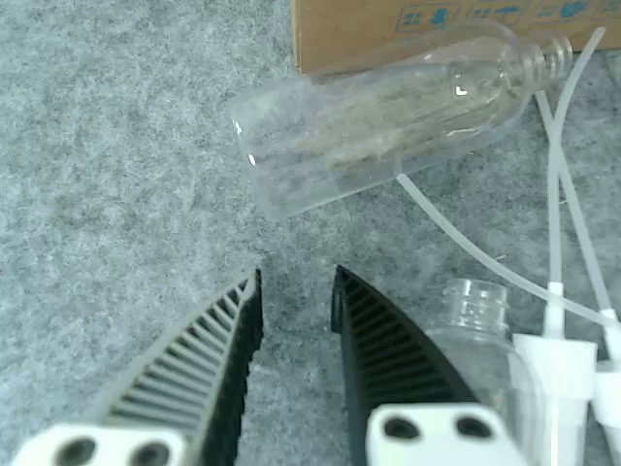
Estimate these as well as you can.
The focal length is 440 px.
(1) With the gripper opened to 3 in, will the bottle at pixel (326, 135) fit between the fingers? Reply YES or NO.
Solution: YES
